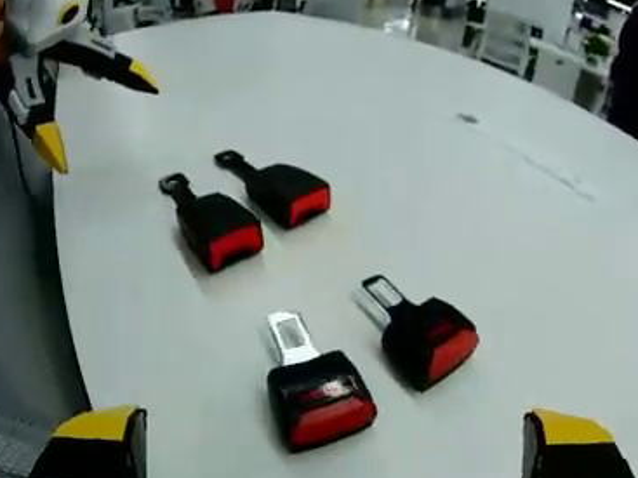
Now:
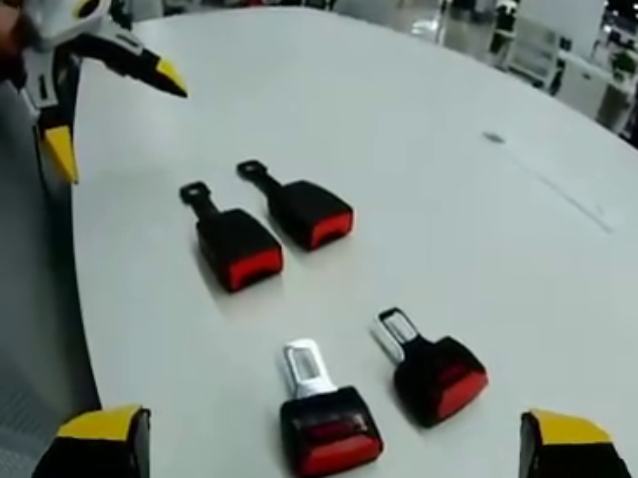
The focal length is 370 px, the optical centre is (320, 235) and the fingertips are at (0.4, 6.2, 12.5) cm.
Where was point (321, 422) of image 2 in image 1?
[310, 388]
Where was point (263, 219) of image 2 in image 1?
[241, 201]
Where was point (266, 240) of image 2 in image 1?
[245, 218]
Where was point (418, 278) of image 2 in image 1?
[400, 248]
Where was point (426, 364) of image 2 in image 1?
[414, 325]
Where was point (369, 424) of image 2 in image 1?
[360, 388]
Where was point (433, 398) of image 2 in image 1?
[424, 357]
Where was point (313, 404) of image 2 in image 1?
[301, 370]
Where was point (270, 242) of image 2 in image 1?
[249, 219]
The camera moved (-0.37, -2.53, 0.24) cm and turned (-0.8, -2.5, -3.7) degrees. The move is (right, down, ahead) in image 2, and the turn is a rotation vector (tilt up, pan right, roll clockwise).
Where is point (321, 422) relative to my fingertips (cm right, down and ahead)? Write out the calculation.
Same point in image 1: (310, 388)
Lens distortion: too large to triangulate
Depth by eye ≈ 18.6 cm
Right of the camera ≈ 0.1 cm
Down from the camera ≈ 10.4 cm
Offset = (right, down, depth) − fingertips = (0.1, 10.4, 18.6) − (0.4, 6.2, 12.5) = (-0.3, 4.2, 6.1) cm
Between the fingers? no
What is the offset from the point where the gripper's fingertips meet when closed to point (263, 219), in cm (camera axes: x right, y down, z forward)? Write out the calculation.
Same point in image 1: (241, 201)
Lens distortion: small
Without the rotation = (241, 201) rotated by (0.8, 2.5, 3.7) degrees = (260, 192)
Shift in y = 192 − 219 = -27 px
Pixels from centre = 192 − 235 = -43 px
Depth = (focal length × move down − pixels from centre × move ahead) / shift = (370 × (-2.53) − (-43) × 0.24) / (-27) = (-936.1 − (-10.32)) / (-27) = -925.78 / (-27) = 34.3 cm
Right of the camera = (x − centre x) × depth / focal length = (263 − 320) × 34.3 / 370 = -5.3 cm
Down from the camera = (y − centre y) × depth / focal length = (219 − 235) × 34.3 / 370 = -1.5 cm
Offset = (right, down, depth) − fingertips = (-5.3, -1.5, 34.3) − (0.4, 6.2, 12.5) = (-5.7, -7.7, 21.8) cm
Between the fingers? no
